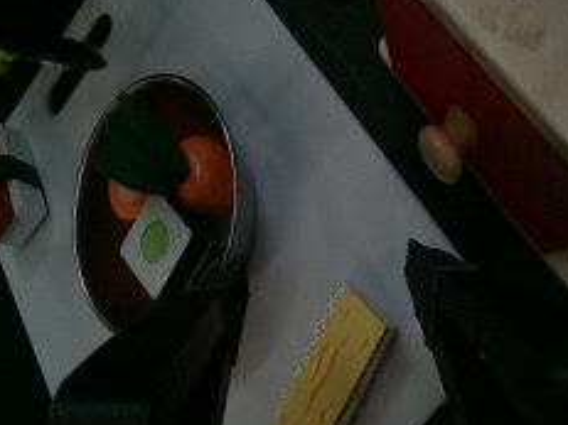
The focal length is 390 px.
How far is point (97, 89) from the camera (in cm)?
30.6
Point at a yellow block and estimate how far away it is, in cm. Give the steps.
Location: (335, 372)
Opposite edges: (297, 369), (359, 399)
Apparent size = √((359 - 297)² + (399 - 369)²) = 69 px
Real size ≈ 3.3 cm
Distance = focal length · real size / apparent size = 390 · 3.3 / 69 = 18.7 cm
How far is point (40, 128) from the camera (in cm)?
32.1
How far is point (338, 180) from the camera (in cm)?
23.3
